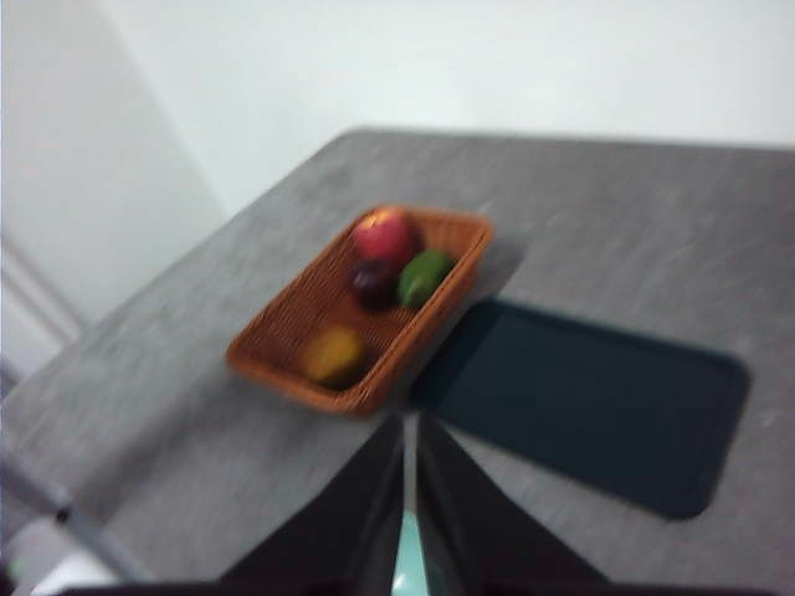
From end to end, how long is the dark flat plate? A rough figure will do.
10 in
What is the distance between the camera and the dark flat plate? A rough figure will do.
19 in
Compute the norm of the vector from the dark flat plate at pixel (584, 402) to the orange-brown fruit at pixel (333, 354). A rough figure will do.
9 in
